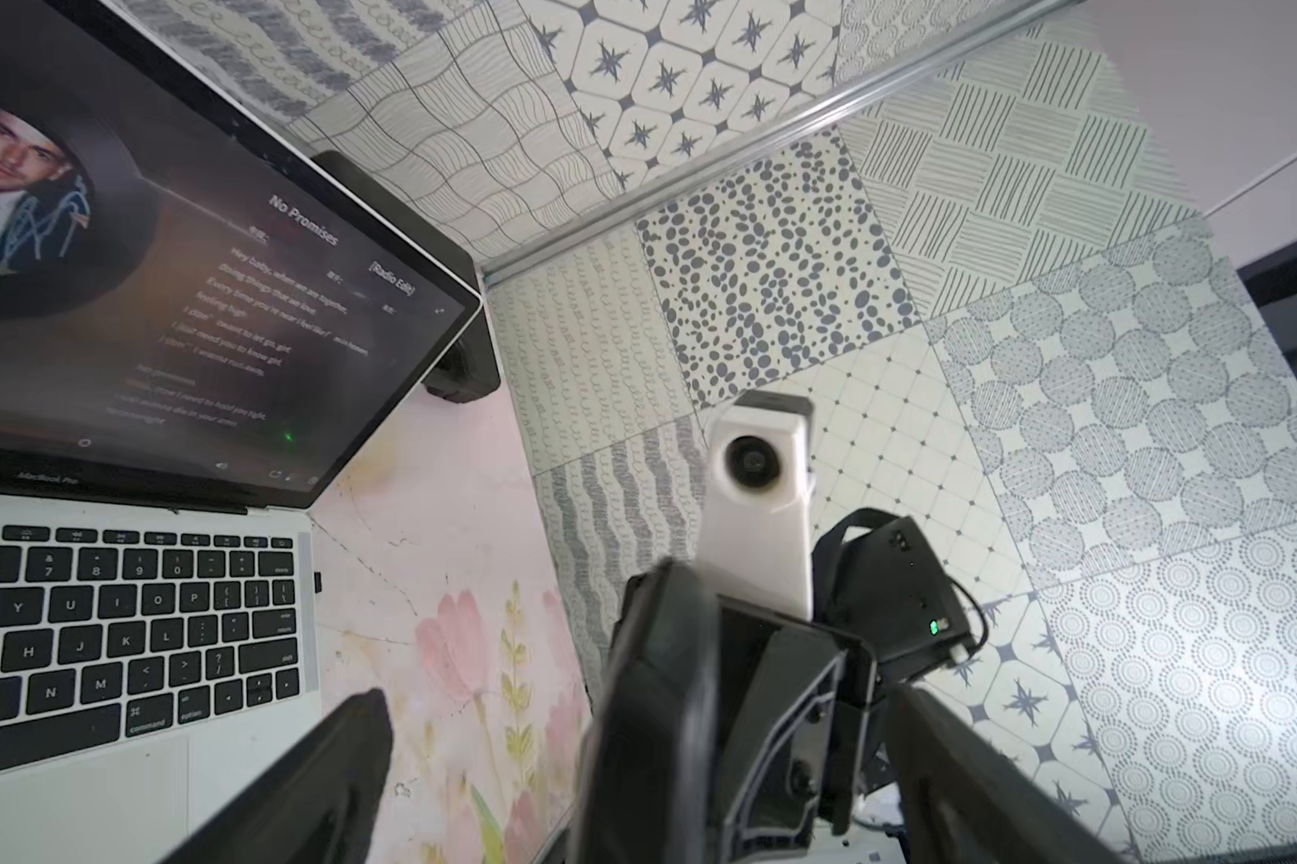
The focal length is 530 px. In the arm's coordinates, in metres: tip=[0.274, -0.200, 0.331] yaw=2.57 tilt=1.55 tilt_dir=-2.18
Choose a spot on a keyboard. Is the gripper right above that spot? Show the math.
Keyboard: pixel (74, 639)
Going straight down, the gripper lands at: (637, 722)
Error right in the picture ≈ -0.017 m
Error up in the picture ≈ 0.119 m
Picture right, in the arm's axes = (cos(yaw), sin(yaw)) = (cos(2.57), sin(2.57)) = (-0.841, 0.541)
Picture up, in the arm's axes = (-sin(yaw), cos(yaw)) = (-0.541, -0.841)
Move = error right × picture right + error up × picture up = -0.017 × (-0.841, 0.541) + 0.119 × (-0.541, -0.841) = (-0.050, -0.109) m
Goal = tip + move = (0.274, -0.200) + (-0.050, -0.109) = (0.224, -0.309) m
Length of the move = √((-0.050)² + (-0.109)²) = 0.120 m
Lined up (within 0.02 m)? 0.120 ≥ 0.02, so no
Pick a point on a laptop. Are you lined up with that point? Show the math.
Laptop: pixel (168, 319)
Going straight down, the gripper lands at: (637, 722)
Error right in the picture ≈ -0.109 m
Error up in the picture ≈ 0.190 m
Picture right, in the arm's axes = (cos(yaw), sin(yaw)) = (cos(2.57), sin(2.57)) = (-0.841, 0.541)
Picture up, in the arm's axes = (-sin(yaw), cos(yaw)) = (-0.541, -0.841)
Move = error right × picture right + error up × picture up = -0.109 × (-0.841, 0.541) + 0.190 × (-0.541, -0.841) = (-0.011, -0.219) m
Goal = tip + move = (0.274, -0.200) + (-0.011, -0.219) = (0.263, -0.419) m
Length of the move = √((-0.011)² + (-0.219)²) = 0.219 m
Lined up (within 0.02 m)? 0.219 ≥ 0.02, so no
